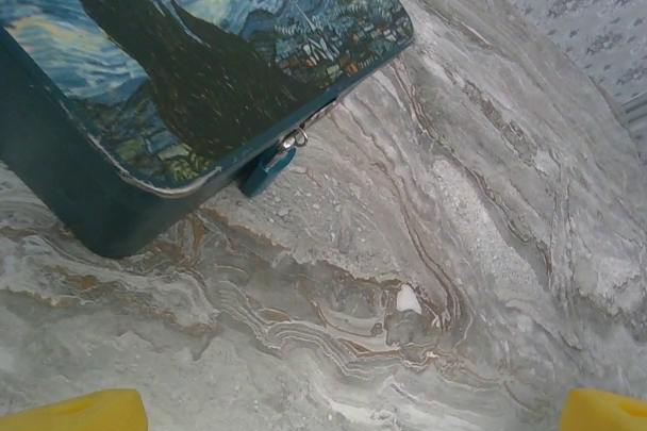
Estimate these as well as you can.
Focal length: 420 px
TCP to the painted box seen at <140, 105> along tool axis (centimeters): 4.9
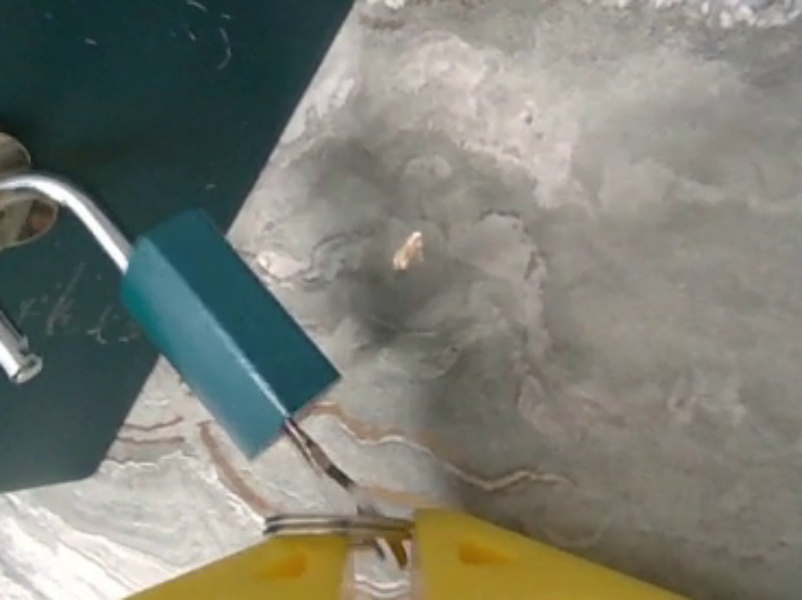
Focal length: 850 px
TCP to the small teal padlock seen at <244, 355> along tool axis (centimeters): 0.6
